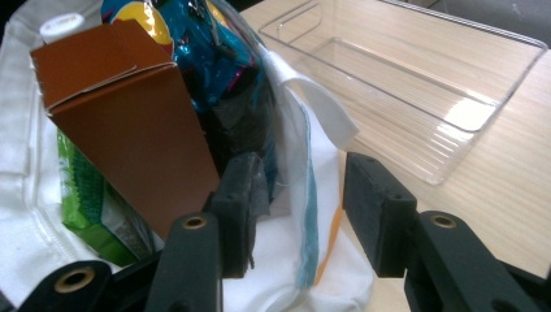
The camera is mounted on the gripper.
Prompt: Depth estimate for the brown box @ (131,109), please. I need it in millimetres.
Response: 119

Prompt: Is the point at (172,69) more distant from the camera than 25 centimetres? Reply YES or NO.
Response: NO

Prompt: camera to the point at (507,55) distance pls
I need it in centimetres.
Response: 38.6

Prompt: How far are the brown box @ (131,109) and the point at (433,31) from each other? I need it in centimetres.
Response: 47.6

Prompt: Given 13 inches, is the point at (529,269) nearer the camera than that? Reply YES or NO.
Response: YES

